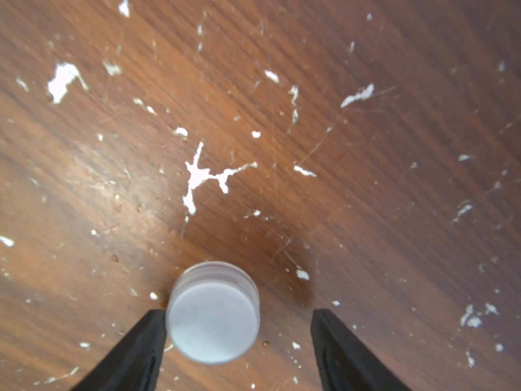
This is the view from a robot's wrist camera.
### State the distance between the gripper fingertips and the white bottle cap at [213, 310]. Use a full sentence.
The white bottle cap at [213, 310] sits 0.5 inches from the gripper's fingertips.

